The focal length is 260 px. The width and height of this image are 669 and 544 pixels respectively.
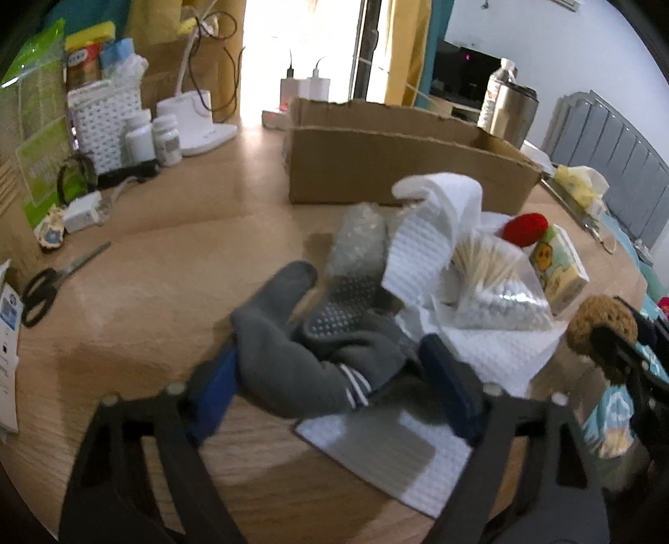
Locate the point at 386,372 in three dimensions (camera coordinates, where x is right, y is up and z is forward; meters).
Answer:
(0.021, -0.039, 0.092)

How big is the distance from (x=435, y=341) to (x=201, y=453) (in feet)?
0.38

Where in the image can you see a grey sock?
(293, 356)

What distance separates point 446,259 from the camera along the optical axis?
0.13 m

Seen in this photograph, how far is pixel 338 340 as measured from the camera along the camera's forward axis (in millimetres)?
103

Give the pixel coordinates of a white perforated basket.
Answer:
(107, 126)

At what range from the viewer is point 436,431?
0.10m

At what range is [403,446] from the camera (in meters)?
0.09

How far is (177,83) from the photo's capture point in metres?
0.23

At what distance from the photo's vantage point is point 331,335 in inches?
4.24

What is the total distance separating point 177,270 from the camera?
0.15 meters

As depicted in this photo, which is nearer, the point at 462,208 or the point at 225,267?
the point at 462,208

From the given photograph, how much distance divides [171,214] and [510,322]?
0.26m

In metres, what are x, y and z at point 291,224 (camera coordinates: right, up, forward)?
(-0.031, 0.035, 0.190)

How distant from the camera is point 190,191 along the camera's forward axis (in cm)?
21.1

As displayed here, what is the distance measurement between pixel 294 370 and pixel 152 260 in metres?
0.14

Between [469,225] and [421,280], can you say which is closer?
[421,280]

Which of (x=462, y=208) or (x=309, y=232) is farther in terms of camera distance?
(x=309, y=232)

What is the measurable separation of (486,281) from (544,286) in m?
0.09
